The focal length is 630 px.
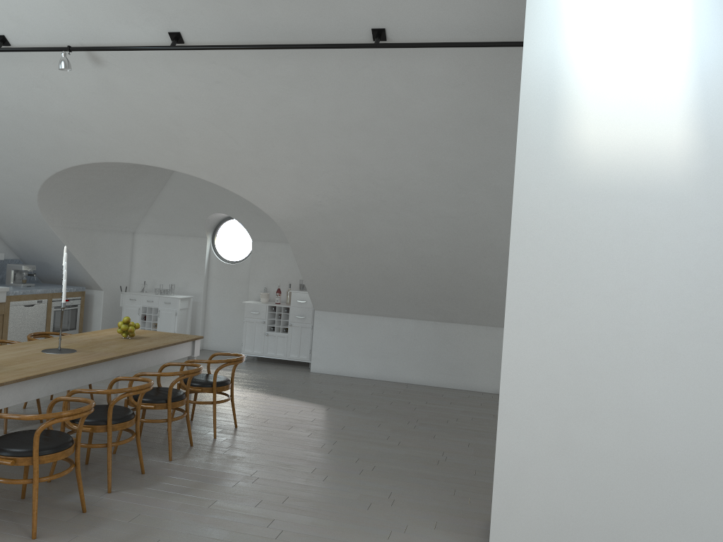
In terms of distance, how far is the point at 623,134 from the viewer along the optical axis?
3473 mm

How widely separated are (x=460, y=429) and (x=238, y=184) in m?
3.67

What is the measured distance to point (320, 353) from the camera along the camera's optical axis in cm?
917

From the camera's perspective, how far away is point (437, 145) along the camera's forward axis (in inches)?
241

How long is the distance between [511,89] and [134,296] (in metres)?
7.01

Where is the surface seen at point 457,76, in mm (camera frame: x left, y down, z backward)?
(-833, -1530, -5447)

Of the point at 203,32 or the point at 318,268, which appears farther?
the point at 318,268

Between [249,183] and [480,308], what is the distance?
3.43 m

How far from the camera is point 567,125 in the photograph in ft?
11.6

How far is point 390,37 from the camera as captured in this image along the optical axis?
526 cm

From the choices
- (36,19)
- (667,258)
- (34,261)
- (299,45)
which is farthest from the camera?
(34,261)

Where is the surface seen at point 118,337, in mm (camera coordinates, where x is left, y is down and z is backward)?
(2368, 832, -6093)

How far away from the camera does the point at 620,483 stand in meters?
3.44

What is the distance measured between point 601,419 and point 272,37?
4.06 metres

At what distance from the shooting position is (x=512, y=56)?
5185mm

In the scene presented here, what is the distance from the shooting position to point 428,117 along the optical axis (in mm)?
5871

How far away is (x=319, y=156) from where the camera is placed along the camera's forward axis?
21.6ft

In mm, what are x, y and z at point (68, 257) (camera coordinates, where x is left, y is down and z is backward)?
(4382, 75, -9370)

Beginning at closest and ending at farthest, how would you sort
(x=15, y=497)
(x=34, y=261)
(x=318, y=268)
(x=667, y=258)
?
(x=667, y=258), (x=15, y=497), (x=318, y=268), (x=34, y=261)

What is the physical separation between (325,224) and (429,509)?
12.7ft

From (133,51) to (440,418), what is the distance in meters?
4.97

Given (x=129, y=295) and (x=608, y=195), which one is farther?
(x=129, y=295)

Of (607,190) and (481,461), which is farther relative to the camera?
(481,461)
